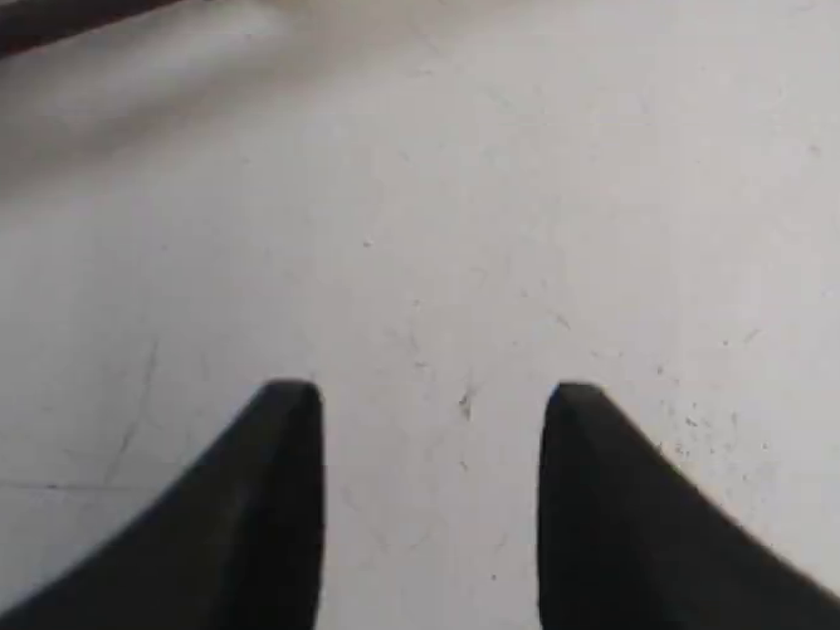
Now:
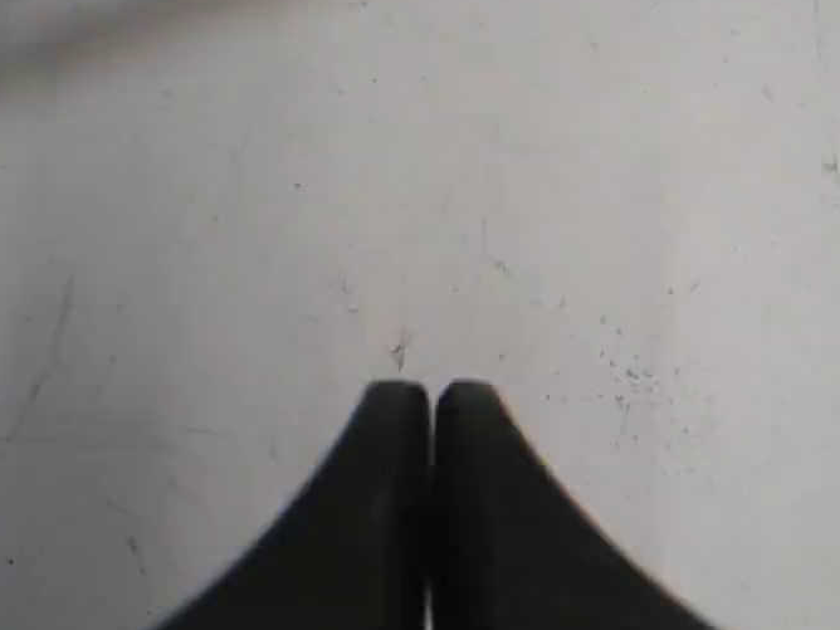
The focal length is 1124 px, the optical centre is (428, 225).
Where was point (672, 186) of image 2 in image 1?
[724, 241]
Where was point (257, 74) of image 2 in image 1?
[328, 142]
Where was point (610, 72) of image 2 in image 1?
[662, 133]
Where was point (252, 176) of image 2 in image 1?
[325, 237]
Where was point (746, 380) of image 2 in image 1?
[801, 426]
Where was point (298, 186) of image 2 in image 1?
[368, 246]
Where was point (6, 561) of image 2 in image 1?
hidden
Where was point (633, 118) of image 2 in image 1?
[685, 177]
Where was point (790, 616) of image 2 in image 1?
out of view
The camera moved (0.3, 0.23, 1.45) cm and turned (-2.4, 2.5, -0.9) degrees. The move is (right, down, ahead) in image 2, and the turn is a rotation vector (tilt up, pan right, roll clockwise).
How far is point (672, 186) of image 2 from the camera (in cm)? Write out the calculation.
Match in image 1: (724, 241)
Lens distortion: small
With the camera's turn undone = (724, 241) rotated by (2.4, -2.5, 0.9) degrees = (672, 198)
Shift in y = 198 - 186 = 12 px
Pixels from centre = 198 - 225 = -27 px
Depth = (focal length × move down - pixels from centre × move ahead) / shift = (1124 × 0.23 - (-27) × 1.45) / 12 = (258.52 - (-39.15)) / 12 = 297.67 / 12 = 24.8 cm
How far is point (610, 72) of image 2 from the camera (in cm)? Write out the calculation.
Match in image 1: (662, 133)
Lens distortion: small
With the camera's turn undone = (662, 133) rotated by (2.4, -2.5, 0.9) degrees = (614, 90)
Shift in y = 90 - 72 = 18 px
Pixels from centre = 90 - 225 = -135 px
Depth = (focal length × move down - pixels from centre × move ahead) / shift = (1124 × 0.23 - (-135) × 1.45) / 18 = (258.52 - (-195.75)) / 18 = 454.27 / 18 = 25.2 cm
